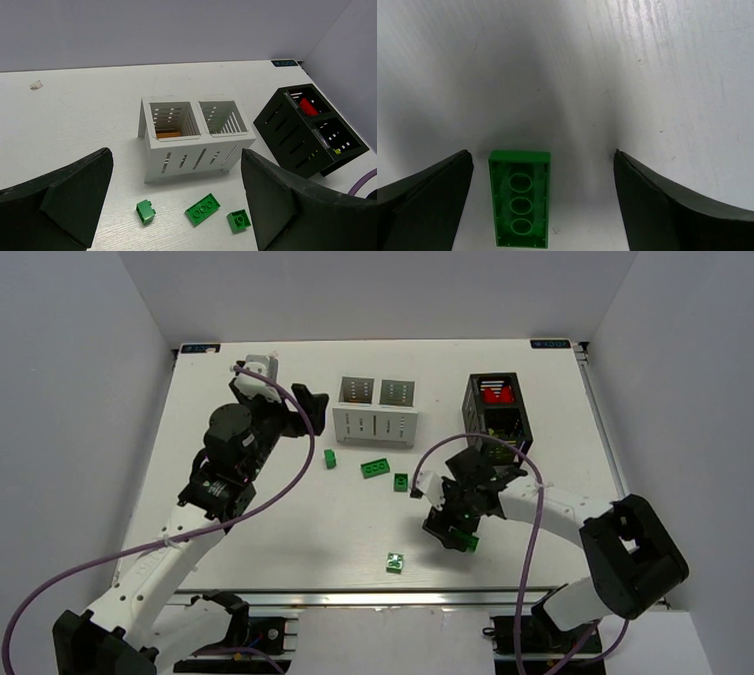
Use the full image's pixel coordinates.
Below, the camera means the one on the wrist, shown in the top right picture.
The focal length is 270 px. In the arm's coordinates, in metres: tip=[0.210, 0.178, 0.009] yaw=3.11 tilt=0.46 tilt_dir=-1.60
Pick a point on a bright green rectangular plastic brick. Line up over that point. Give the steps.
Bright green rectangular plastic brick: at (520, 199)
Spot straight below the gripper: (542, 156)
Offset right in the image ≈ -0.012 m
Offset up in the image ≈ -0.025 m
Image right, in the arm's axes = (cos(yaw), sin(yaw)) = (cos(3.11), sin(3.11)) = (-1.000, 0.032)
Image up, in the arm's axes = (-sin(yaw), cos(yaw)) = (-0.032, -1.000)
Move = offset right × image right + offset up × image up = -0.012 × (-1.000, 0.032) + (-0.025) × (-0.032, -1.000) = (0.013, 0.025) m
Goal = tip + move = (0.210, 0.178) + (0.013, 0.025) = (0.223, 0.203) m
Length of the move = √(0.013² + 0.025²) = 0.028 m
Already lined up (within 0.02 m)? 0.028 ≥ 0.02, so no
